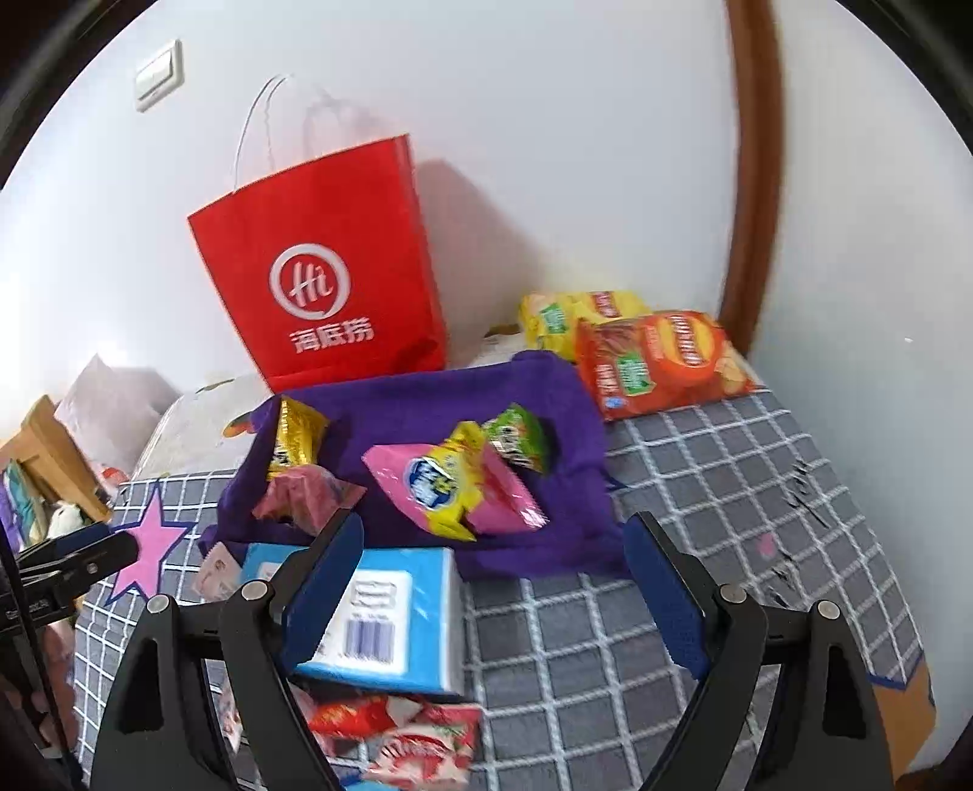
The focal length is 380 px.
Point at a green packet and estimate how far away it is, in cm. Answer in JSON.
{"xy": [517, 439], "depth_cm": 29.8}
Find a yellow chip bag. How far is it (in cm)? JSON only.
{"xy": [571, 317], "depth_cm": 41.0}
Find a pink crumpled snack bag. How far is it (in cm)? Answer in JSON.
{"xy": [303, 493], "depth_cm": 26.2}
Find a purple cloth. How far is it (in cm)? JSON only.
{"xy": [425, 401], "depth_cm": 38.2}
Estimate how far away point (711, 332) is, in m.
0.347
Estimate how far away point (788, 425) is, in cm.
31.9
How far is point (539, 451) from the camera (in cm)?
30.7
